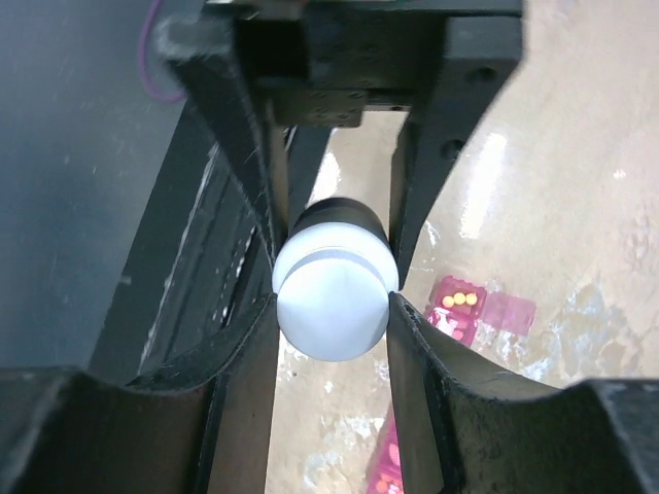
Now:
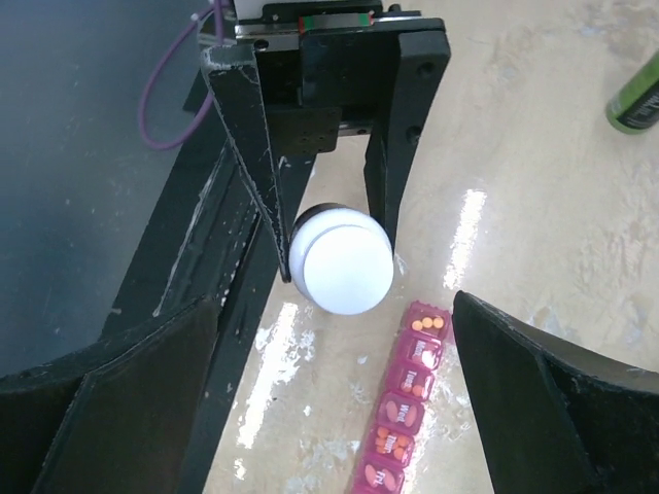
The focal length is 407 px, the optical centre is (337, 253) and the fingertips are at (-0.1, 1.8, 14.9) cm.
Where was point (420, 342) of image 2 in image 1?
[451, 320]
